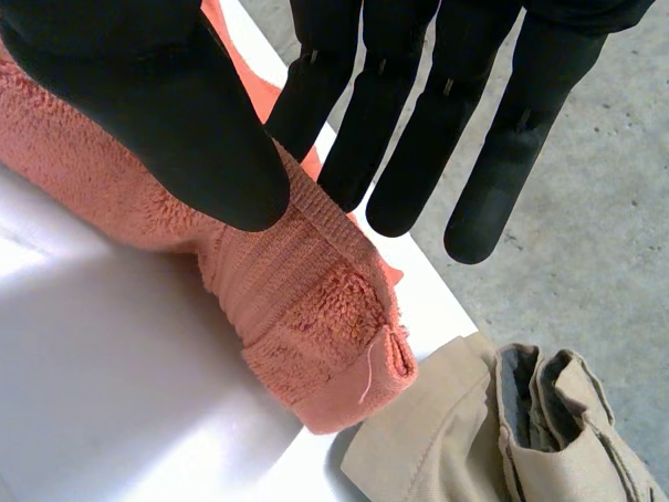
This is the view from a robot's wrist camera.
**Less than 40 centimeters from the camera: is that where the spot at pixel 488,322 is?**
no

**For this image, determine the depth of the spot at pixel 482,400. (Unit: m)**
Its depth is about 0.248 meters.

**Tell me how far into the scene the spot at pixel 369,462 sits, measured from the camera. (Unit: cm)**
20.2 centimeters from the camera.

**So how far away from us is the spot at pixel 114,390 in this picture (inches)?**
It's roughly 6.3 inches from the lens.

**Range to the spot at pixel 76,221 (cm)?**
Around 18.1 centimeters.

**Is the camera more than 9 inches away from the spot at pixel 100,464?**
no

